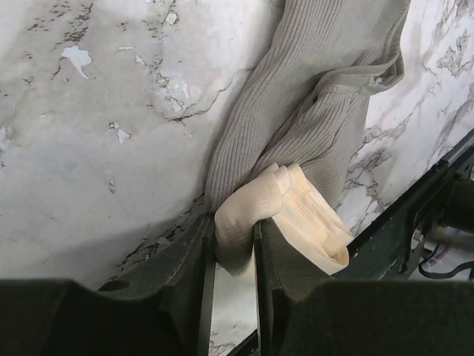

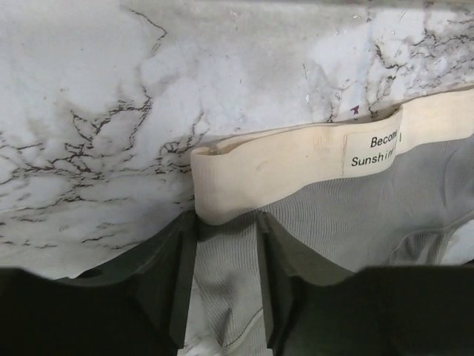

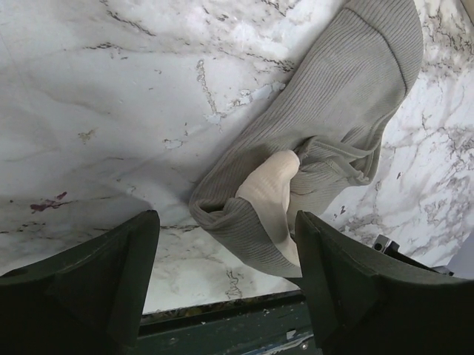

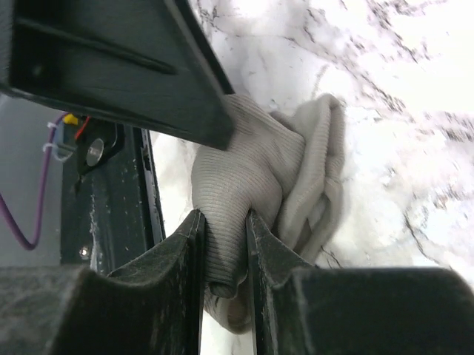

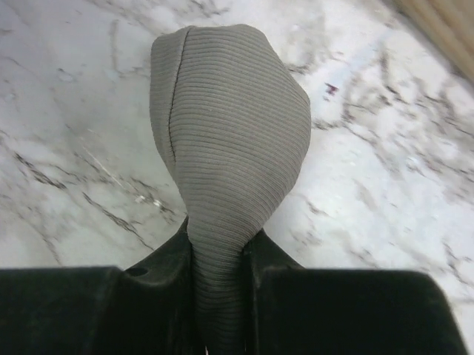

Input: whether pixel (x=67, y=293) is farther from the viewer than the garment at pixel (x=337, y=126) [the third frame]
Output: no
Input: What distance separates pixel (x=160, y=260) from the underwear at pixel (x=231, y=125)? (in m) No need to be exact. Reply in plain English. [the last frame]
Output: It comes to 0.05 m.
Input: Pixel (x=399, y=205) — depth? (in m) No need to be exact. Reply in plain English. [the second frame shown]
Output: It's roughly 0.22 m from the lens.
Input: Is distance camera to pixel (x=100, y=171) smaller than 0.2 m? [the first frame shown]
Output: yes
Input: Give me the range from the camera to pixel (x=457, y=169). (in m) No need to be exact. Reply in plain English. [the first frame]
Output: Its depth is about 0.39 m.
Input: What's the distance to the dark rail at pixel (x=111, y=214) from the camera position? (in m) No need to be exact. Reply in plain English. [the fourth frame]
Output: The camera is 0.26 m from the dark rail at pixel (x=111, y=214).
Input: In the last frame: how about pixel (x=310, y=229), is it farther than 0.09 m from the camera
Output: yes
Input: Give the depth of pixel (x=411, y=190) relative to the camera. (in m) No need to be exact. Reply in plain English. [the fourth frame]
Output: Approximately 0.13 m.
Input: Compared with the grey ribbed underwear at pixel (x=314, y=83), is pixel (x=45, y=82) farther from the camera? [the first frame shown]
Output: no
